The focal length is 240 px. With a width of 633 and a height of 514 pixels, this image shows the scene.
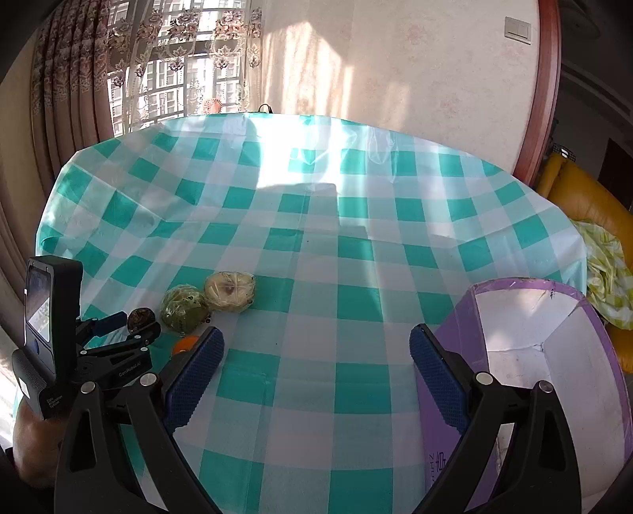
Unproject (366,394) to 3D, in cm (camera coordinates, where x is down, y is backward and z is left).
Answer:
(12.8, -20.9, -4.7)

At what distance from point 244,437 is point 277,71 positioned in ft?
3.945

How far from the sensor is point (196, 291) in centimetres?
25.3

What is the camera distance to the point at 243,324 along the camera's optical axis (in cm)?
25.8

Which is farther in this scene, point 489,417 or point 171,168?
point 171,168

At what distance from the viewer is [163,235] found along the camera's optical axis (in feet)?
1.180

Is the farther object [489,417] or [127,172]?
[127,172]

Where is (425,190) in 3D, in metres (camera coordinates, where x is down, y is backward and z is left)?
(-0.149, -0.455, -0.221)

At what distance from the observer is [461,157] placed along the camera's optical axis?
445 mm

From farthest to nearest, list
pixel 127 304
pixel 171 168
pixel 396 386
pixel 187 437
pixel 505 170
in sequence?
pixel 505 170
pixel 171 168
pixel 127 304
pixel 396 386
pixel 187 437

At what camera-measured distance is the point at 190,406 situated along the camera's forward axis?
0.069 m

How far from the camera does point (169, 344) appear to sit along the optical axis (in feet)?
0.731

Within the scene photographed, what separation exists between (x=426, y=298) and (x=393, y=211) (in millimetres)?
200

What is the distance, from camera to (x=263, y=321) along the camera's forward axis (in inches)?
10.43

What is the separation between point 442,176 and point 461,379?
49.9 centimetres

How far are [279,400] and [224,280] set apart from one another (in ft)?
0.477

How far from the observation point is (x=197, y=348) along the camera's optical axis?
0.086 meters

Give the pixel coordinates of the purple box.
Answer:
(554, 316)
